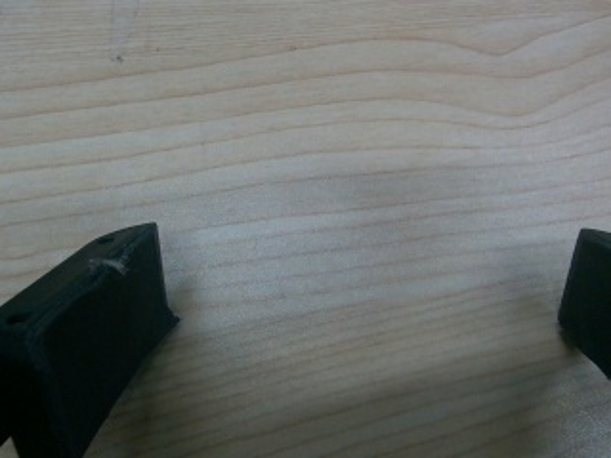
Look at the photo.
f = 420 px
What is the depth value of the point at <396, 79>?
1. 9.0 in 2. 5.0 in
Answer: 2. 5.0 in
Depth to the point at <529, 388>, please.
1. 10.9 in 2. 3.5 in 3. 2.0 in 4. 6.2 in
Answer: 2. 3.5 in
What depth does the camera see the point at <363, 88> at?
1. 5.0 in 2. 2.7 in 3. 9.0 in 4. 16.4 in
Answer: 1. 5.0 in
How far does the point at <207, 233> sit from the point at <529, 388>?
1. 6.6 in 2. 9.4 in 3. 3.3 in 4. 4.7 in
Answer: 3. 3.3 in
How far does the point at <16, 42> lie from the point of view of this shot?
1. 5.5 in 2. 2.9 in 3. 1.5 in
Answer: 1. 5.5 in
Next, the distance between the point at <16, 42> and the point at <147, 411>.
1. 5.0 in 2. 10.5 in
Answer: 1. 5.0 in
